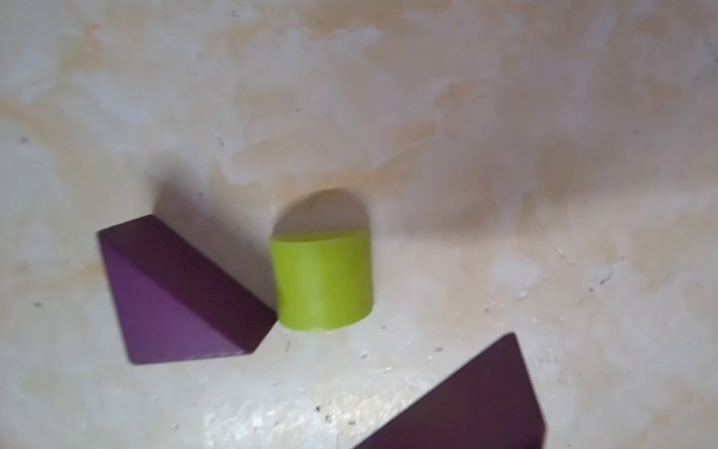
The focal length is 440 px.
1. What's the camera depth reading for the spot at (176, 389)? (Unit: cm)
18.0 centimeters
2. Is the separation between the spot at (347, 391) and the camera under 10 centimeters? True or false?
false
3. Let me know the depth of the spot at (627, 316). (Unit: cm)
15.6 centimeters
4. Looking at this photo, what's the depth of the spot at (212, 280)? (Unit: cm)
15.9 centimeters
